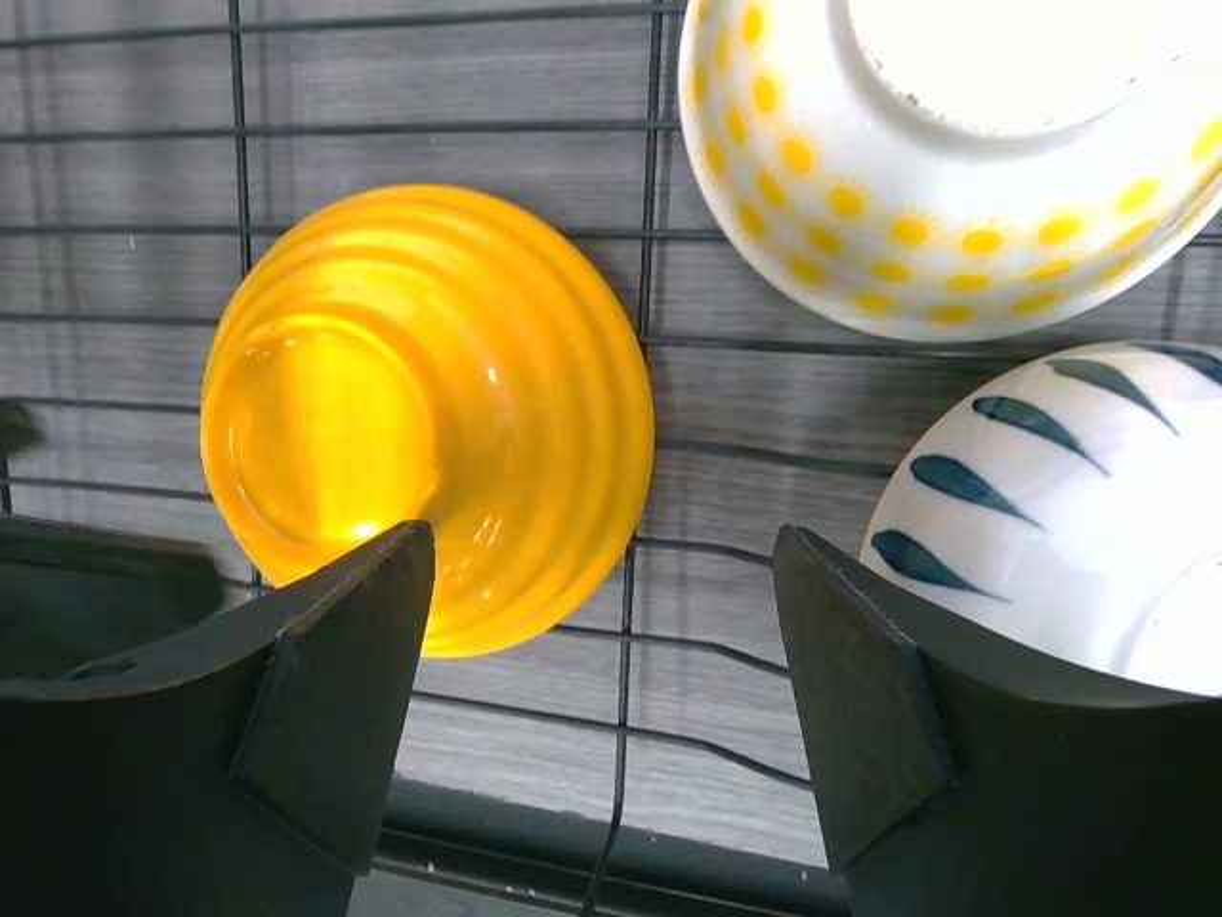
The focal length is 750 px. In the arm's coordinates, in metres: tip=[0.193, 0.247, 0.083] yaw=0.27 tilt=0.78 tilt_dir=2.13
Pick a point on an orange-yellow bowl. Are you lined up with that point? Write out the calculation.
Orange-yellow bowl: at (422, 358)
Where the gripper would land, going straight down: (654, 502)
Offset right in the picture: about -0.037 m
Offset up in the picture: about 0.037 m
Picture right, in the arm's axes = (cos(yaw), sin(yaw)) = (cos(0.27), sin(0.27)) = (0.964, 0.267)
Picture up, in the arm's axes = (-sin(yaw), cos(yaw)) = (-0.267, 0.964)
Move = offset right * picture right + offset up * picture up = -0.037 * (0.964, 0.267) + 0.037 * (-0.267, 0.964) = (-0.046, 0.026) m
Target = tip + move = (0.193, 0.247) + (-0.046, 0.026) = (0.147, 0.273) m
Distance to move = sqrt((-0.046)^2 + 0.026^2) = 0.053 m
Lined up (within 0.02 m)? 0.053 >= 0.02, so no
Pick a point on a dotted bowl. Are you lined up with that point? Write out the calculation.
Dotted bowl: at (923, 186)
Where the gripper would land, going straight down: (654, 502)
Offset right in the picture: about 0.057 m
Offset up in the picture: about 0.067 m
Picture right, in the arm's axes = (cos(yaw), sin(yaw)) = (cos(0.27), sin(0.27)) = (0.964, 0.267)
Picture up, in the arm's axes = (-sin(yaw), cos(yaw)) = (-0.267, 0.964)
Move = offset right * picture right + offset up * picture up = 0.057 * (0.964, 0.267) + 0.067 * (-0.267, 0.964) = (0.037, 0.080) m
Target = tip + move = (0.193, 0.247) + (0.037, 0.080) = (0.230, 0.327) m
Distance to move = sqrt(0.037^2 + 0.080^2) = 0.088 m
Lined up (within 0.02 m)? 0.088 >= 0.02, so no
